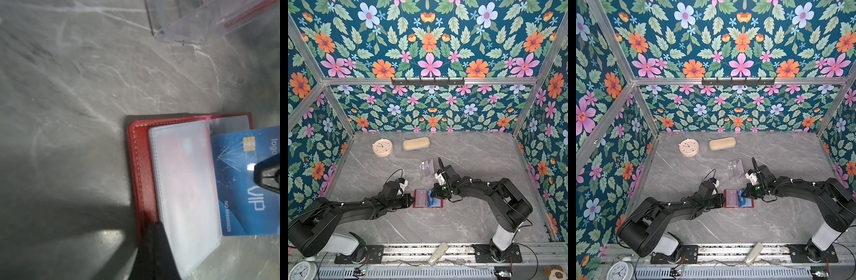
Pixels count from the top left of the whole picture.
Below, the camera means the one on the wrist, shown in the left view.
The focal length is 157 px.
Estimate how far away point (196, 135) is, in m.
0.123
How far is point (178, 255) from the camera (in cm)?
10.9
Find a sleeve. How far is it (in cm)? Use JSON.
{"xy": [182, 184], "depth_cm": 11.1}
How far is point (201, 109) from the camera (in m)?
0.141
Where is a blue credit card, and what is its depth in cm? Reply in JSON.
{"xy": [248, 194], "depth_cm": 12.7}
